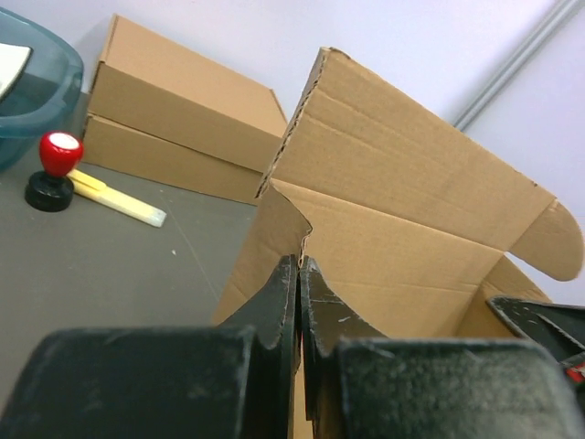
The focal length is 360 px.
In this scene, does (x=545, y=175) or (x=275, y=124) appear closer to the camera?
(x=275, y=124)

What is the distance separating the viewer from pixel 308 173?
174mm

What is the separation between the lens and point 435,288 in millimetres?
281

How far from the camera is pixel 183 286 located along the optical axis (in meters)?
0.383

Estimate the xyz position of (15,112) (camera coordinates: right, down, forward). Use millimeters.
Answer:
(-334, -127, 420)

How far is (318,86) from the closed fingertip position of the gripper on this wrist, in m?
0.077

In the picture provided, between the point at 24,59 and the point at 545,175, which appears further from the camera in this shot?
the point at 545,175

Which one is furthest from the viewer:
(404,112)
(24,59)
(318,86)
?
(24,59)

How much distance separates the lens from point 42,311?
288mm

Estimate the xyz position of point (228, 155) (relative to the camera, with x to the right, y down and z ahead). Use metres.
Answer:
(-0.093, -0.089, 0.489)

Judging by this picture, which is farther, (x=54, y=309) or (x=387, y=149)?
(x=54, y=309)

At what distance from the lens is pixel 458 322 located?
32.8 cm

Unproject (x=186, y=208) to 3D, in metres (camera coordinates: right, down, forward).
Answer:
(-0.147, -0.015, 0.477)

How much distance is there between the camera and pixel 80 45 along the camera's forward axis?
0.519 m

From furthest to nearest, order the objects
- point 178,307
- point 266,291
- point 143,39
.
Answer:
point 143,39, point 178,307, point 266,291

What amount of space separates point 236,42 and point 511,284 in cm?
53.1

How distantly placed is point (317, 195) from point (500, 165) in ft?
0.440

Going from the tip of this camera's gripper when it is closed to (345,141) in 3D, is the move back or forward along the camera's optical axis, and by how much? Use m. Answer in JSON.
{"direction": "forward", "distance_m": 0.024}

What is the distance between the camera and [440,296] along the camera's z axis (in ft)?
0.954

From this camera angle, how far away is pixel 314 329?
3.00 inches

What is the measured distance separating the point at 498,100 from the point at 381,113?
795mm

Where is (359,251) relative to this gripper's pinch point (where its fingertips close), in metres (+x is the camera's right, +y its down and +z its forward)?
(0.037, 0.000, 0.067)

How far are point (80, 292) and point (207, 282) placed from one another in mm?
127

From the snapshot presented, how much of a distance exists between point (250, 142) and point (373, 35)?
0.350 metres

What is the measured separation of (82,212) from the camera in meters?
0.380

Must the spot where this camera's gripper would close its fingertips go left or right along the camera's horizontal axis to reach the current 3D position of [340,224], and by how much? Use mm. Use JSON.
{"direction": "right", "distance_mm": 23}

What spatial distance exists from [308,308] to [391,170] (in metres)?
0.125
